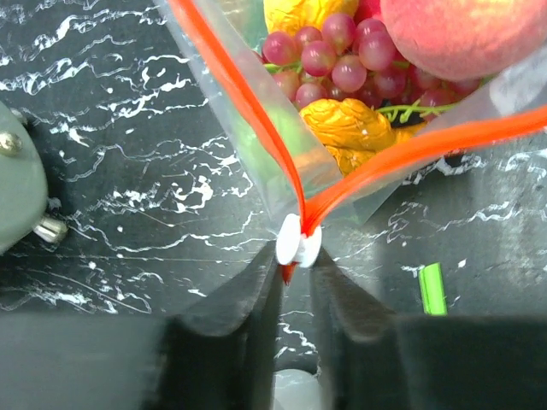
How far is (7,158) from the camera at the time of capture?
1.222 ft

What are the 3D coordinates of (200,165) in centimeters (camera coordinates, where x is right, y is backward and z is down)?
(-6.8, -35.6, -3.7)

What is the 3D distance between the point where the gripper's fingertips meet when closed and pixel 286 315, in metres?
0.168

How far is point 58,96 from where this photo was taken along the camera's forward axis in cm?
44.6

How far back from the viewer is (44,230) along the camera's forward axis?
38.6 centimetres

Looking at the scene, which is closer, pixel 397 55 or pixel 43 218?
pixel 397 55

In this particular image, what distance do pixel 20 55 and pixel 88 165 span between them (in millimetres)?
200

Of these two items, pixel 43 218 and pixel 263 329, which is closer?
pixel 263 329

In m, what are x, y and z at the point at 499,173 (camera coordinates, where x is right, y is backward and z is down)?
(0.165, -0.256, -0.023)

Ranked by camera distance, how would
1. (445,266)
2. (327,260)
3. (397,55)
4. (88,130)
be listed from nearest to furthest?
1. (327,260)
2. (397,55)
3. (445,266)
4. (88,130)

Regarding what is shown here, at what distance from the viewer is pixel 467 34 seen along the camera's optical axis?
140 millimetres

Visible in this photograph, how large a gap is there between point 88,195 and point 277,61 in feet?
0.933

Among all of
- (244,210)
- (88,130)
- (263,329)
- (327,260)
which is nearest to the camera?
(263,329)

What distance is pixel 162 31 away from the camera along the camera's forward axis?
40.0 cm

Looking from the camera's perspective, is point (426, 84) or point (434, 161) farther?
point (434, 161)

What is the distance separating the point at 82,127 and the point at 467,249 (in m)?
0.406

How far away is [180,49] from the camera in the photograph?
38.6 centimetres

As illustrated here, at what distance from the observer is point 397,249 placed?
0.275 m

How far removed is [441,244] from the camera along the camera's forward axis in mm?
264

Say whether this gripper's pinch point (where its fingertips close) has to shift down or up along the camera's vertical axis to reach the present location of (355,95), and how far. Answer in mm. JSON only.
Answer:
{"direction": "up", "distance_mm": 83}

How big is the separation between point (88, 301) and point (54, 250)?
0.244ft

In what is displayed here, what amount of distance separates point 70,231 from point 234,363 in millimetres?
414

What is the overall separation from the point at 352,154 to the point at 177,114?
0.237 metres

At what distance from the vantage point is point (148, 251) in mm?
364

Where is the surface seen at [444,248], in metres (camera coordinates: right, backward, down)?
(0.126, -0.263, 0.032)

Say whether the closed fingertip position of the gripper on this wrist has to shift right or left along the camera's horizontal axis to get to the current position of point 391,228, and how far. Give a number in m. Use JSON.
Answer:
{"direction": "right", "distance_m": 0.082}

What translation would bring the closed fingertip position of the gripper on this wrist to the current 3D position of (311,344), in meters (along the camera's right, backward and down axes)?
(0.021, -0.141, 0.091)
